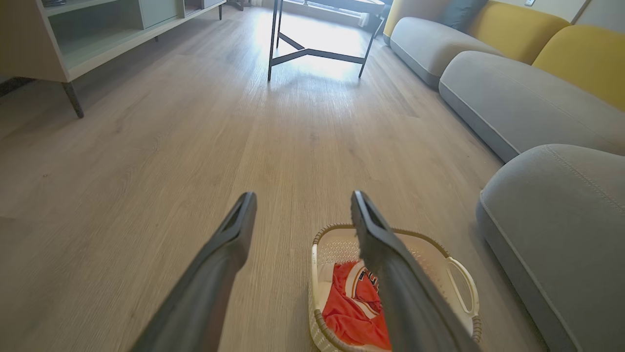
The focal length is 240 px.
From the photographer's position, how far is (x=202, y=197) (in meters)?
0.687

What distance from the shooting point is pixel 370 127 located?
1.186 meters

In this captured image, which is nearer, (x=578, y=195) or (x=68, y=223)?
(x=578, y=195)

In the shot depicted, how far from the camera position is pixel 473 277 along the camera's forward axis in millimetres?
638

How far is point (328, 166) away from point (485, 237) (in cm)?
53.3

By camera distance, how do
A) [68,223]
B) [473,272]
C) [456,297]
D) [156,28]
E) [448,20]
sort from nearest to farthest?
1. [456,297]
2. [68,223]
3. [473,272]
4. [156,28]
5. [448,20]

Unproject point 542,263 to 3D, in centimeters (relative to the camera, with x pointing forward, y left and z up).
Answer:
(51.0, -51.1, -21.0)

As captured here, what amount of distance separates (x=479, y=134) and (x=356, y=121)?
0.696 m

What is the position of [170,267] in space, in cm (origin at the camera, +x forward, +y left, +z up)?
(52.6, 30.9, -21.8)

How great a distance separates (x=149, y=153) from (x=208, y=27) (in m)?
1.739

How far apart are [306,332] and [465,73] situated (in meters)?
1.644

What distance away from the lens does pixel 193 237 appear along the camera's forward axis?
0.589 m

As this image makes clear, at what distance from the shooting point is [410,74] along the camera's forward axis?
2.064 m

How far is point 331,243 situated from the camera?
504 millimetres

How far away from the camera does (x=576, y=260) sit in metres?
0.446

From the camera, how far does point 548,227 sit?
509 millimetres

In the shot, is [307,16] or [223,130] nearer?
[223,130]

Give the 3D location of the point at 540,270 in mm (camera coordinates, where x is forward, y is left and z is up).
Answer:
(510, -509, -225)

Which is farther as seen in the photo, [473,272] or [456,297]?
[473,272]

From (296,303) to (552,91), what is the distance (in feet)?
4.555

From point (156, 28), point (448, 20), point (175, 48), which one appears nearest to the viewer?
point (156, 28)

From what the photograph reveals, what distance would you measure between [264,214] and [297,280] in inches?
8.10

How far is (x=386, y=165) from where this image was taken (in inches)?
37.91
